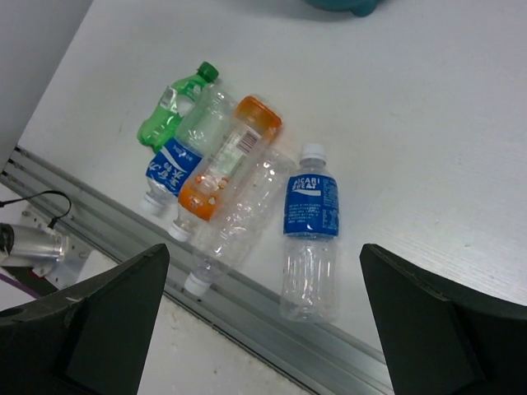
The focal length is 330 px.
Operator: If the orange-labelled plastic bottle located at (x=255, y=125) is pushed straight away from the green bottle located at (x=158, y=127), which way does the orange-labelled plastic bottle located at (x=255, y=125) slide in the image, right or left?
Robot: right
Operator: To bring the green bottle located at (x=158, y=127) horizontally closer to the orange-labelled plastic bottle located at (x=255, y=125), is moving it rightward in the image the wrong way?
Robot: no
